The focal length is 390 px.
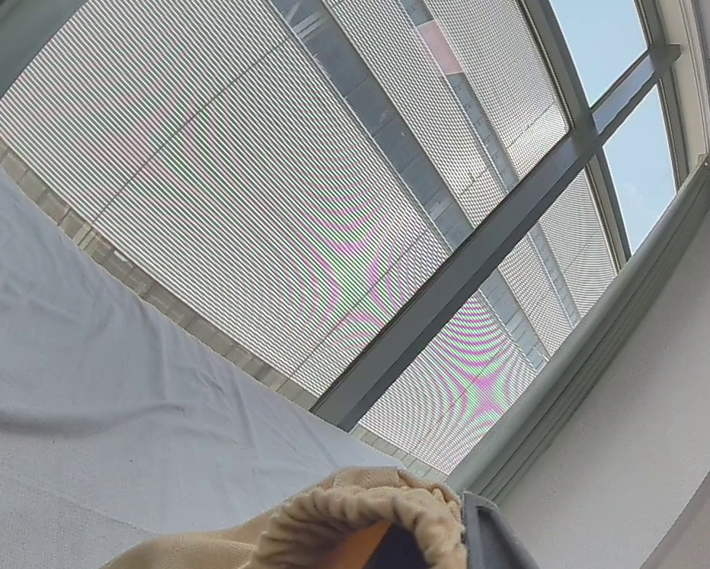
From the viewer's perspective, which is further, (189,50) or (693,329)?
(693,329)

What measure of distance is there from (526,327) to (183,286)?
1413mm

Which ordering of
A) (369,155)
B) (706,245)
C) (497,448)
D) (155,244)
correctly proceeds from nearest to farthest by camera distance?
(155,244) < (369,155) < (497,448) < (706,245)

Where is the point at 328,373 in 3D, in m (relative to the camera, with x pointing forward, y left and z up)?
(1.432, 0.101, -0.321)

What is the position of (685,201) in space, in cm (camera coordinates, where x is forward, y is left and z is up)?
(183.6, -197.8, 53.4)

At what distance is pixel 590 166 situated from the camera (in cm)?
157.9

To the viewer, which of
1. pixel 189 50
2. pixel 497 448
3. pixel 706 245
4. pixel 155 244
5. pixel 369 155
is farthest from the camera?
pixel 706 245

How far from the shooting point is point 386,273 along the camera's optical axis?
55.42 inches

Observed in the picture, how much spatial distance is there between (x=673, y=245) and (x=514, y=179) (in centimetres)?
128.7

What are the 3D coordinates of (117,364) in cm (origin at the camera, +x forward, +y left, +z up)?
(60.9, 39.3, -12.6)

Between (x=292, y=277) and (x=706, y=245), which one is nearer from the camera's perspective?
(x=292, y=277)

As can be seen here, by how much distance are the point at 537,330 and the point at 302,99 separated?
4.665 ft

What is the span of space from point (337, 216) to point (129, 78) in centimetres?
70.5

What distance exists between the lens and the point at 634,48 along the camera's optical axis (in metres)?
1.603

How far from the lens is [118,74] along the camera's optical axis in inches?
34.36

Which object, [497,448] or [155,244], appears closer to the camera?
[155,244]

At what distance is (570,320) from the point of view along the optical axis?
182.7 centimetres

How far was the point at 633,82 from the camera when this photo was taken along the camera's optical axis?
61.24 inches

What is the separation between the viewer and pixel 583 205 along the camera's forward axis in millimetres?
1652

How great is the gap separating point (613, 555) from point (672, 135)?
2429 millimetres

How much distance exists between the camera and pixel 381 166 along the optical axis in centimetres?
126.5

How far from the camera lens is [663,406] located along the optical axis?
1547 millimetres

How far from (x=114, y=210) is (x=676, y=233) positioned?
2685mm
